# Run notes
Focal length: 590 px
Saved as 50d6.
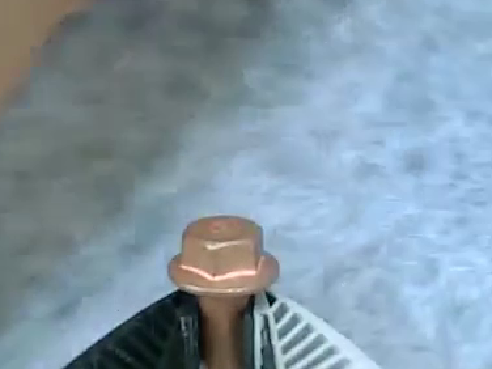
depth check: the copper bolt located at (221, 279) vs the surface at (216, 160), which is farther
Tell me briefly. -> The surface at (216, 160) is deeper.
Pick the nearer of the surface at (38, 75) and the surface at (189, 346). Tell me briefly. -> Looks like the surface at (189, 346).
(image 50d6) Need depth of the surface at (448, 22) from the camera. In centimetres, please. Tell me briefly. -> Around 12 centimetres.
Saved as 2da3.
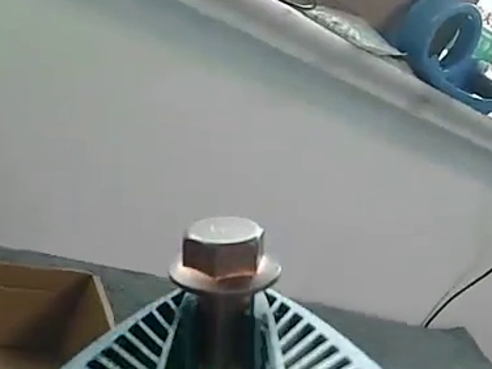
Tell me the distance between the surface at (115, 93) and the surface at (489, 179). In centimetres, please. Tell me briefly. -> Straight line: 42 centimetres.
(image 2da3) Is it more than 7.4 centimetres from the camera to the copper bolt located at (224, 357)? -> Yes
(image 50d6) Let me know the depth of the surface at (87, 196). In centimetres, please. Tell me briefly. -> Somewhere near 14 centimetres.
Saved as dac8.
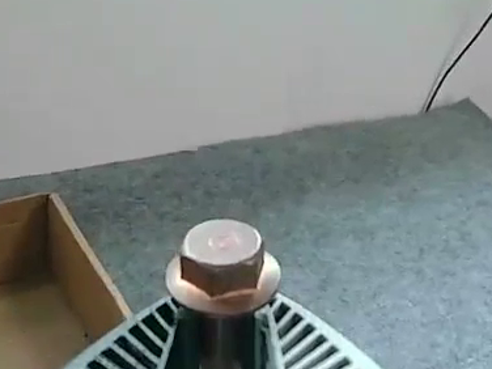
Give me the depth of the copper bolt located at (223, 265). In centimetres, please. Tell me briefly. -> The copper bolt located at (223, 265) sits about 11 centimetres away.
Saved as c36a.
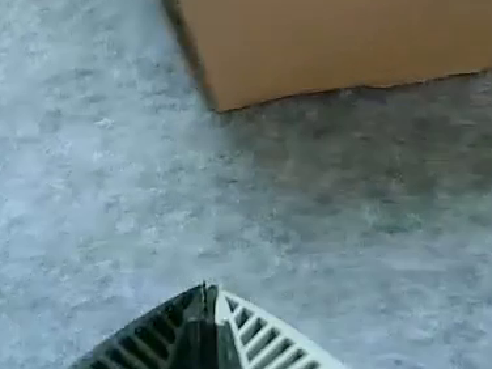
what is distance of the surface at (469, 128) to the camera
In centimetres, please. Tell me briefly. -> That's 16 centimetres.
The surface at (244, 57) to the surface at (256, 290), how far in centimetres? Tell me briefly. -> Roughly 6 centimetres.
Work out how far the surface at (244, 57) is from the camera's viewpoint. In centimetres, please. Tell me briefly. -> The surface at (244, 57) sits about 15 centimetres away.
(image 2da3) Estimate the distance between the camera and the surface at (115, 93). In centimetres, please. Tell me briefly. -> Its depth is about 43 centimetres.
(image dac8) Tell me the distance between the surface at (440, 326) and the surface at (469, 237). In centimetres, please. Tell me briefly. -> ~13 centimetres
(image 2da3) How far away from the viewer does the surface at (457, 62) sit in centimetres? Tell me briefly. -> Roughly 55 centimetres from the viewpoint.
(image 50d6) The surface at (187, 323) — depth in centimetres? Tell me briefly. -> I'd say 11 centimetres.
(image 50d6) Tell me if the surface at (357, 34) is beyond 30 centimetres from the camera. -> No
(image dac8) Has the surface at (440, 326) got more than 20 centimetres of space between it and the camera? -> Yes
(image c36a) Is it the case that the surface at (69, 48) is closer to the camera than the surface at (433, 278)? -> No
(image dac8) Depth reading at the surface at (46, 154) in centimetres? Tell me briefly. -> Roughly 48 centimetres.
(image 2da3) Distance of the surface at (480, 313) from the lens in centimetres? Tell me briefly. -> Depth: 76 centimetres.
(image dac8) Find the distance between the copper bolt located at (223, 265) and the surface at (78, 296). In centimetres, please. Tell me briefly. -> It comes to 27 centimetres.
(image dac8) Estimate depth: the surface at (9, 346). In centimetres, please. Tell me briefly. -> Around 34 centimetres.
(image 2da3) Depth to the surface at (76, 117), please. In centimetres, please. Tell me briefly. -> Roughly 43 centimetres from the viewpoint.
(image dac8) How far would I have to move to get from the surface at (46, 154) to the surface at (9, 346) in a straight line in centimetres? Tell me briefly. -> Roughly 18 centimetres in a straight line.
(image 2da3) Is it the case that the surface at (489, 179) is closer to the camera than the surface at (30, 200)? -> No
